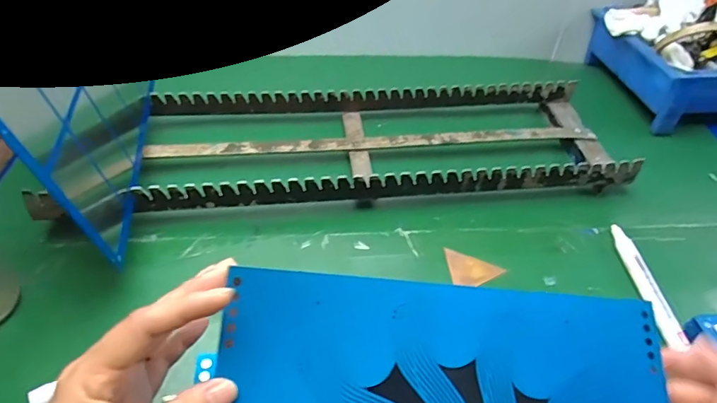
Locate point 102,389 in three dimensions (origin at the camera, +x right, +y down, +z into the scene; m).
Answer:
(-0.120, 0.088, 0.229)

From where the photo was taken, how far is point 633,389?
282 mm

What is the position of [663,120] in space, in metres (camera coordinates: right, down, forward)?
(0.372, -0.099, 0.594)

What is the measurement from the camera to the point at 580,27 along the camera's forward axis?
717 millimetres

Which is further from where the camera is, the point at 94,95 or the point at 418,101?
the point at 94,95

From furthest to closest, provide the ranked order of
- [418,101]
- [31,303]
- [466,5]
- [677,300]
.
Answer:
[466,5] > [418,101] > [677,300] > [31,303]

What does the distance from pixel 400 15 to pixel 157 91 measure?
16.34 inches

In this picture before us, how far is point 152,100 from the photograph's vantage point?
548 millimetres

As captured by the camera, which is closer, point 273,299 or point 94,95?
point 273,299

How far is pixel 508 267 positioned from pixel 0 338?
1.376 feet

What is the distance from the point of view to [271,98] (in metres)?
0.562

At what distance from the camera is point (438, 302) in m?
0.282

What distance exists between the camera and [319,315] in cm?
27.1

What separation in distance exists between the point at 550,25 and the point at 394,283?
1.923ft

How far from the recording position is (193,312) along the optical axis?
0.238 meters

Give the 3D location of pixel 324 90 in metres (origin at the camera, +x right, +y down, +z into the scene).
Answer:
(-0.039, -0.129, 0.567)

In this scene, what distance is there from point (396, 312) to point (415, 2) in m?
0.617

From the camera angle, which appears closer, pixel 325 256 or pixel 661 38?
pixel 325 256

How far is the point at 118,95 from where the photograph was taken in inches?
32.71

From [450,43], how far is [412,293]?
591 millimetres

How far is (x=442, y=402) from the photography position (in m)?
0.269

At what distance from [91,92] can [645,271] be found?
80.6 centimetres

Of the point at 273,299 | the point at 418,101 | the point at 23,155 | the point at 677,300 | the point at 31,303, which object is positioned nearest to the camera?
the point at 273,299
